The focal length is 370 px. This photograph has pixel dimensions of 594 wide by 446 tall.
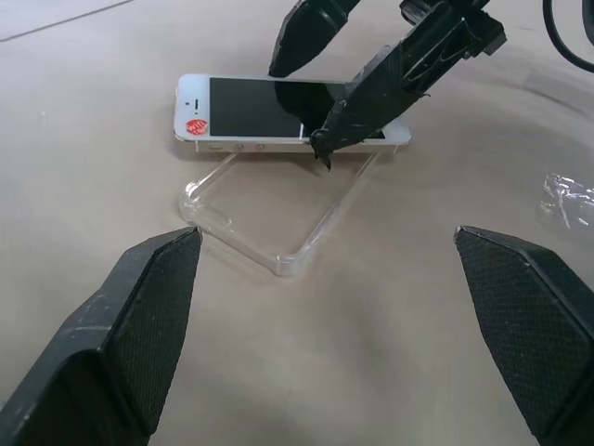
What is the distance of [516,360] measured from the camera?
0.242 feet

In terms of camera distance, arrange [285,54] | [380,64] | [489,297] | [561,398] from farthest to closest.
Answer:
[285,54] → [380,64] → [489,297] → [561,398]

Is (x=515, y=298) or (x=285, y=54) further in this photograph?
(x=285, y=54)

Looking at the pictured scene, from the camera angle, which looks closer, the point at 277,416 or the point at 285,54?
the point at 277,416

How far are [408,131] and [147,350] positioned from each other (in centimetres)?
17.1

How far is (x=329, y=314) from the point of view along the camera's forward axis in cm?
13.0

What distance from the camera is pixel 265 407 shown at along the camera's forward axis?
0.344 ft

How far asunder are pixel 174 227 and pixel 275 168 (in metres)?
0.057

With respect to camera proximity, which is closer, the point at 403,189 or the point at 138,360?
the point at 138,360

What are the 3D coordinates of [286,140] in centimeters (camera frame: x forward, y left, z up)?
(17.3, 0.5, 3.9)

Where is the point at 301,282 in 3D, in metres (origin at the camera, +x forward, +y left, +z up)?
(0.138, -0.002, -0.022)

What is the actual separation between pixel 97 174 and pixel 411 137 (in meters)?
0.162

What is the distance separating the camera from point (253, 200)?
6.43 inches

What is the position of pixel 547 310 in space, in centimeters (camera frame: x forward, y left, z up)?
(6.4, -4.4, -1.5)

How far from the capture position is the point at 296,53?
0.645 ft

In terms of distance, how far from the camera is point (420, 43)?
0.135 meters

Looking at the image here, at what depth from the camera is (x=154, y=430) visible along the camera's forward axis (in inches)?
2.70

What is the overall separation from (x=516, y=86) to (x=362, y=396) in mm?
257

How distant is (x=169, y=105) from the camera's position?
19.8 centimetres

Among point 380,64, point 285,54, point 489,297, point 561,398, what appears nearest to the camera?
point 561,398

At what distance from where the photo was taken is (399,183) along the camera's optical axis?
180 millimetres

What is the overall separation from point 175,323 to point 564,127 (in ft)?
0.877

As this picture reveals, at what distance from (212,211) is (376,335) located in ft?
0.271
